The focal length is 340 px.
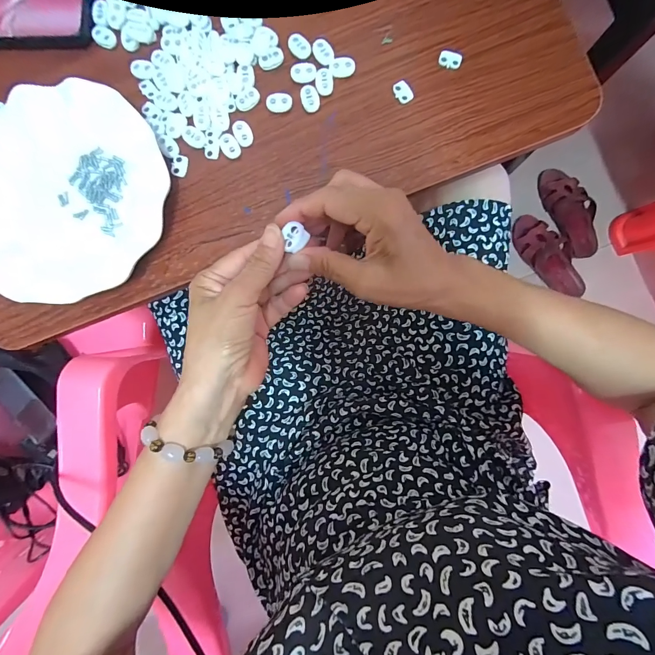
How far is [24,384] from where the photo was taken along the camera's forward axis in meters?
0.505

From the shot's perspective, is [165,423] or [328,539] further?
[328,539]

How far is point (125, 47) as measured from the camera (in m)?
0.311

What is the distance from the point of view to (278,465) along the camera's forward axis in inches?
15.42

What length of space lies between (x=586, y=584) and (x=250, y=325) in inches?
8.92

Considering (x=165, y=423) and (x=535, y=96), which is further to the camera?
(x=535, y=96)

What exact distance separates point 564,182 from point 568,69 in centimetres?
59.6

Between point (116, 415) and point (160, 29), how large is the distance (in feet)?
1.223

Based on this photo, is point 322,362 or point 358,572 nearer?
point 358,572

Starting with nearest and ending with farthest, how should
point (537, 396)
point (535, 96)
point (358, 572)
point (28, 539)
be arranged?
1. point (358, 572)
2. point (535, 96)
3. point (537, 396)
4. point (28, 539)

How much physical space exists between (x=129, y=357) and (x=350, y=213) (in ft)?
0.977

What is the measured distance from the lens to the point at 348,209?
222 mm

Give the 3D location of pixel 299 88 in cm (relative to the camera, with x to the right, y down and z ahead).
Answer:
(-2.5, -21.2, 29.9)

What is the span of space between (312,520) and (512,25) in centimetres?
48.1

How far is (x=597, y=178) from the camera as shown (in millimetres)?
813

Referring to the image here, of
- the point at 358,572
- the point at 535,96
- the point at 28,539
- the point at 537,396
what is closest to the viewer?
the point at 358,572

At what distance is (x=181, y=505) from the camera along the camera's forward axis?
0.235 meters

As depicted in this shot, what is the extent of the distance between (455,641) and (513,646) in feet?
0.087

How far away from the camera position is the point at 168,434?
0.221 m

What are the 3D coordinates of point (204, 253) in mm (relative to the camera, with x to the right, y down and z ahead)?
(-111, -67, 304)

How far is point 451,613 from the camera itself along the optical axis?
170mm

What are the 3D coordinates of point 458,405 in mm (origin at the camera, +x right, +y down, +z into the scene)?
(153, 91, 393)

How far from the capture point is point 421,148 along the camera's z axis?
296 mm
